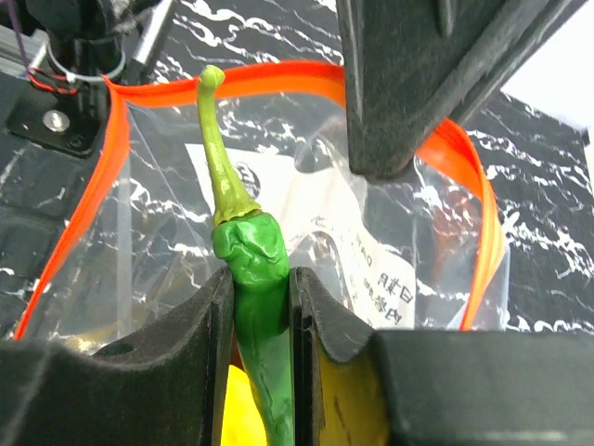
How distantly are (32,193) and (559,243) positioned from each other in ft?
2.168

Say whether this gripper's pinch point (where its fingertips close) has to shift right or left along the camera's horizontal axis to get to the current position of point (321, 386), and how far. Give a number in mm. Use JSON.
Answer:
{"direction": "right", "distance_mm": 17}

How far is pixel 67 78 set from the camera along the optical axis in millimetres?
354

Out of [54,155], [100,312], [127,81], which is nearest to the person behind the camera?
[100,312]

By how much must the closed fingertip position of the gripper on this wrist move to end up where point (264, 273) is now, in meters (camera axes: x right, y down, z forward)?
(0.002, -0.002, -0.018)

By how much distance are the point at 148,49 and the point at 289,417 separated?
0.403 metres

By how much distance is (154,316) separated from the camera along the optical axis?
0.328 metres

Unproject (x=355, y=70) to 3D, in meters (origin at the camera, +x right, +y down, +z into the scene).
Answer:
(0.014, -0.037, 0.098)

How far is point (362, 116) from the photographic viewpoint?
0.099 meters

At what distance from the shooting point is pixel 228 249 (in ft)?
0.427

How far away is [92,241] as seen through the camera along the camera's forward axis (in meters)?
0.329

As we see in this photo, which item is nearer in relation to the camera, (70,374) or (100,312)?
(70,374)

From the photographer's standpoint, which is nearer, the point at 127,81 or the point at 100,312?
the point at 100,312

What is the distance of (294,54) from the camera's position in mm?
504

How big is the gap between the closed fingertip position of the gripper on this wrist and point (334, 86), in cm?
7.0

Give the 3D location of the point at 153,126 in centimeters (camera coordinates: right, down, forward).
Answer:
(-14.0, -9.3, 38.7)

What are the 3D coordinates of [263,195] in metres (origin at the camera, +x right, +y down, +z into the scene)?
(-0.035, -0.028, 0.412)

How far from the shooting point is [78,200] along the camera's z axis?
338 mm

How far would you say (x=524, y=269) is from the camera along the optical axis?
0.541 m

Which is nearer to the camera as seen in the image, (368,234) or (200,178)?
(200,178)

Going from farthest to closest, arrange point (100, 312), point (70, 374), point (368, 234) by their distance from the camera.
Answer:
point (368, 234), point (100, 312), point (70, 374)

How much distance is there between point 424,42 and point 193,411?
92 millimetres

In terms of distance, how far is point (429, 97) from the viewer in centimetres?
9.1

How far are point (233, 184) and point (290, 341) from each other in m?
0.056

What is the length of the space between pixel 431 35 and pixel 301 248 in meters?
0.327

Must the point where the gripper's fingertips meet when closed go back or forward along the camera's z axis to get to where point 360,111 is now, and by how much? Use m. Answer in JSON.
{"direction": "back", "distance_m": 0.049}

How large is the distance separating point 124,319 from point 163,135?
0.583ft
